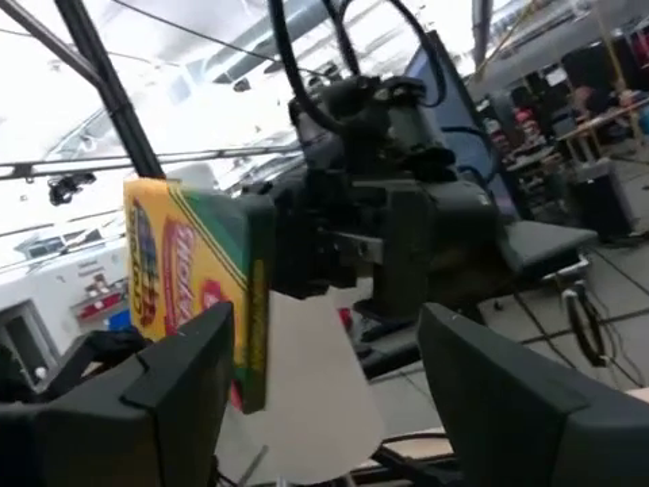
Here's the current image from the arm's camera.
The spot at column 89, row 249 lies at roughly 4665 millimetres from the camera.
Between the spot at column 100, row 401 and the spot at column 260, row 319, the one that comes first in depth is the spot at column 100, row 401.
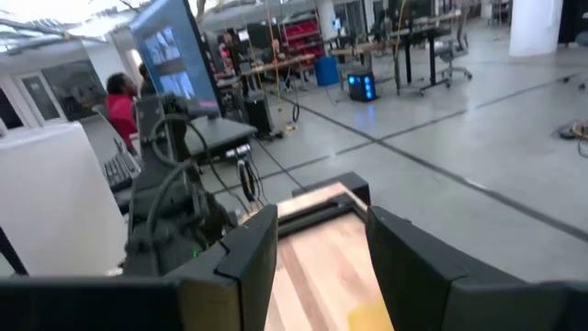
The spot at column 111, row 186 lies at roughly 1135 millimetres from the camera.
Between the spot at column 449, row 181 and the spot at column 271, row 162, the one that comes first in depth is the spot at column 449, row 181.
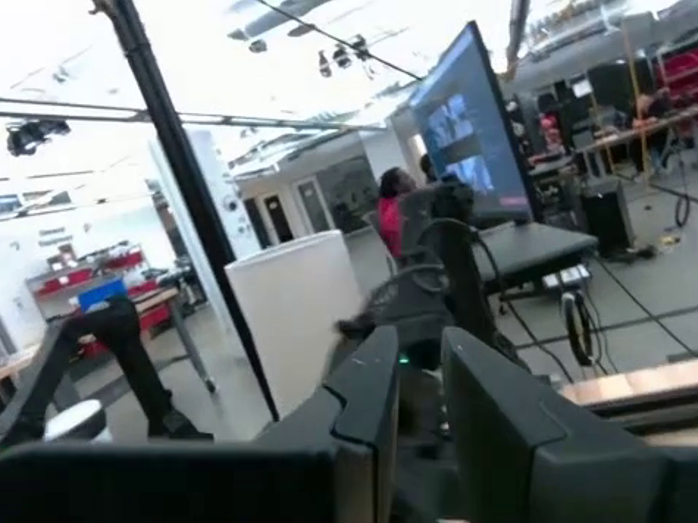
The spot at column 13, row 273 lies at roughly 4661 millimetres from the camera.
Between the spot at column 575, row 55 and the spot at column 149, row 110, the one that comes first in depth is the spot at column 149, row 110.
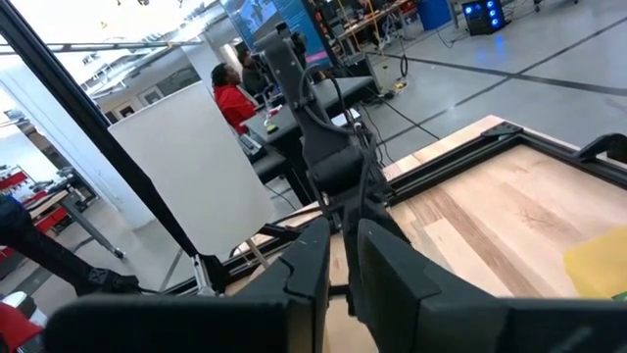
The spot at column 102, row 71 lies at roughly 4355 millimetres from the camera.
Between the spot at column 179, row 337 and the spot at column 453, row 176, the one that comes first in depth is the spot at column 179, row 337.
